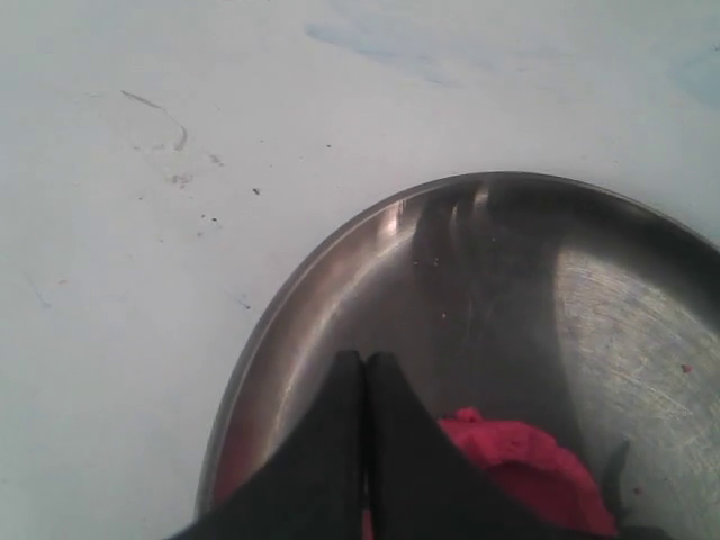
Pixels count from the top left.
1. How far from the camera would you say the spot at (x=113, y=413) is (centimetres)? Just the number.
15.5
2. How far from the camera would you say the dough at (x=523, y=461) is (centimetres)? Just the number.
15.5
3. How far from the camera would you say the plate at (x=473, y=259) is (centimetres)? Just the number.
21.0
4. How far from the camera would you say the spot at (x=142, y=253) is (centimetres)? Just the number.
18.1
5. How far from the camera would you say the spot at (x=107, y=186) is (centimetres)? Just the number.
18.9
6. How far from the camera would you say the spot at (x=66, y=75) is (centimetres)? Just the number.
20.6
